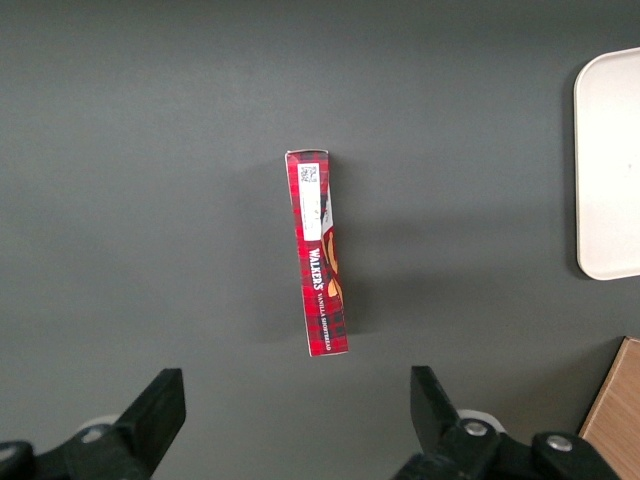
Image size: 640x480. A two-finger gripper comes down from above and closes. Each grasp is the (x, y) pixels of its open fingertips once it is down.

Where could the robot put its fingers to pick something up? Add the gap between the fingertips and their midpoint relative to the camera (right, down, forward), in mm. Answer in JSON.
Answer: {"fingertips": [[291, 256], [345, 250]], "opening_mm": 57, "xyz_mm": [-5, 8, 408]}

